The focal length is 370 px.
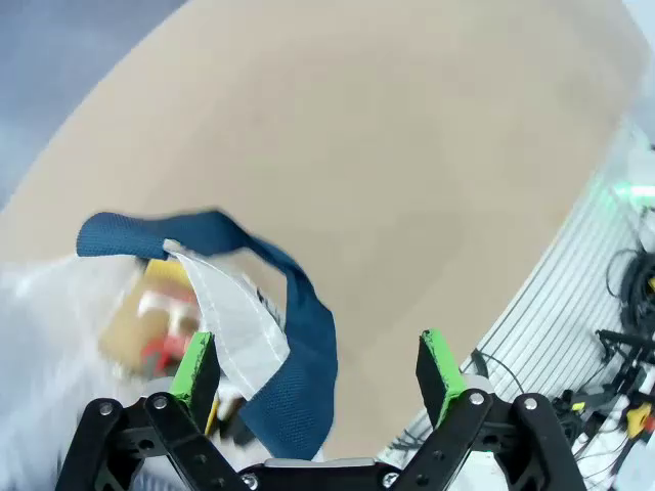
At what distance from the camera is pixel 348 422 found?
0.444 m

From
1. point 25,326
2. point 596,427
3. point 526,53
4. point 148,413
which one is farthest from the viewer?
point 596,427

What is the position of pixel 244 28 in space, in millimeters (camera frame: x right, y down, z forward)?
(-116, -302, 397)

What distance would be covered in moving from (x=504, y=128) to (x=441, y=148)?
0.114 meters

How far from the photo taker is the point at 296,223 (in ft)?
1.395

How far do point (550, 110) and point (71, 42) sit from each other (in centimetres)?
143.3

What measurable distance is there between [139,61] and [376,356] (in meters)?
0.482

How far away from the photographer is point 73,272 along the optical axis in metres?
0.372

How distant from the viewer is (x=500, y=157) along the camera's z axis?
0.470 m

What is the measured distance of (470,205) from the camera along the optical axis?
18.25 inches

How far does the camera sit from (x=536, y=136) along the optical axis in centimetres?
48.2

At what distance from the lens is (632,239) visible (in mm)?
766

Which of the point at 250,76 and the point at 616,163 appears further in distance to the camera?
the point at 616,163

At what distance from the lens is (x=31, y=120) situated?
2.865ft

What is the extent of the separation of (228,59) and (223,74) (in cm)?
2.1

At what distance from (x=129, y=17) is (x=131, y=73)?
3.105 ft

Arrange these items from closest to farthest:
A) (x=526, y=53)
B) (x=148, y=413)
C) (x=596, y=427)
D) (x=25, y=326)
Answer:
(x=148, y=413), (x=25, y=326), (x=526, y=53), (x=596, y=427)

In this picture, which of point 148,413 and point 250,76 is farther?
point 250,76

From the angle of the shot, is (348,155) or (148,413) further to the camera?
(348,155)

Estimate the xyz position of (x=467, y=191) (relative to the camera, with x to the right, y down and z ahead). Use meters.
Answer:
(0.176, -0.096, 0.462)

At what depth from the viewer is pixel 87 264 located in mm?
375

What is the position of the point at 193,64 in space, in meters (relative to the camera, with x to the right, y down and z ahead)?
(-0.174, -0.246, 0.389)

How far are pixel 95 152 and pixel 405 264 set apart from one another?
0.411m
